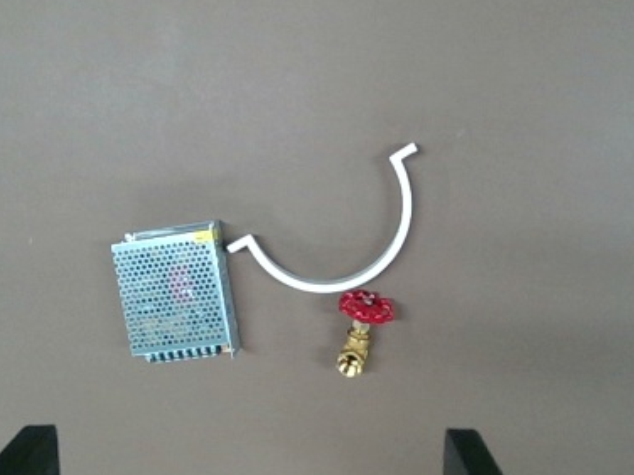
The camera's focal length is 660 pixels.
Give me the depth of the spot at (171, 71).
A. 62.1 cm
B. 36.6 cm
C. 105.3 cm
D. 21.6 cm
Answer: A
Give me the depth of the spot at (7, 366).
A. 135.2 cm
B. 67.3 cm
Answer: B
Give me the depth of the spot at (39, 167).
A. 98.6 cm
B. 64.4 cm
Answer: B
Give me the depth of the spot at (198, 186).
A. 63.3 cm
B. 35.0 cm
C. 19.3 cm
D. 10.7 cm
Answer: A
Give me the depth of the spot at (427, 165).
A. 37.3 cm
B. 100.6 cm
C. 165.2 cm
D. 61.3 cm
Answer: D
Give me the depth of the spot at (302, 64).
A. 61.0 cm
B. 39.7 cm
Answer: A
